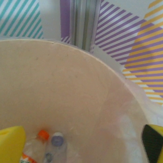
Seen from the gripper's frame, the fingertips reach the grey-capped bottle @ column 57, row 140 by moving seven centimetres to the left, twenty-four centimetres down and nineteen centimetres forward.
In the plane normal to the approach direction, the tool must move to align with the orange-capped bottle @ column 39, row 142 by twelve centimetres to the left and twenty-three centimetres down.
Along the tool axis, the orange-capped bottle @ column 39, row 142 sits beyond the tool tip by eighteen centimetres.
